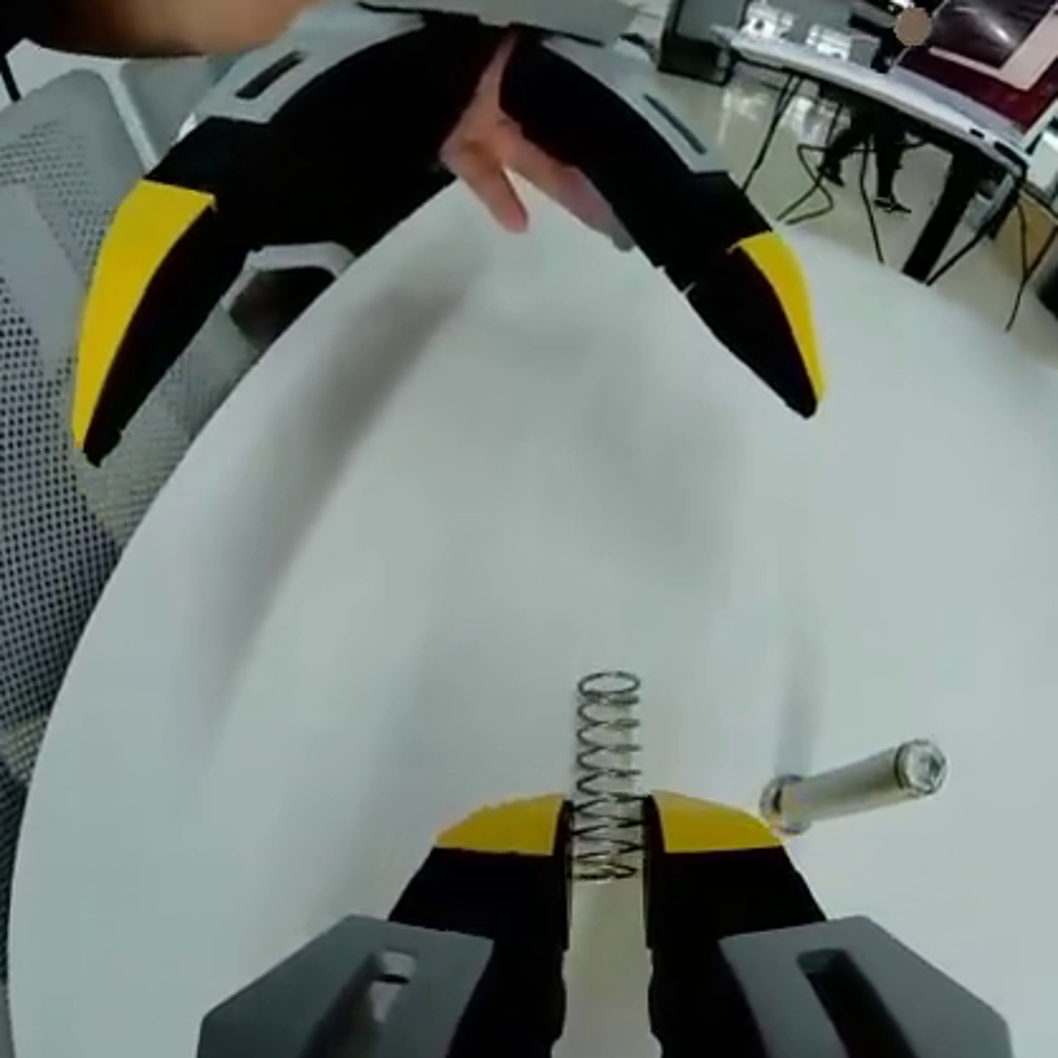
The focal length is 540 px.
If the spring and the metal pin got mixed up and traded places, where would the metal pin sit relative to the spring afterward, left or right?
left

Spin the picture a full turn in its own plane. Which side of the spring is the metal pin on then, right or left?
right

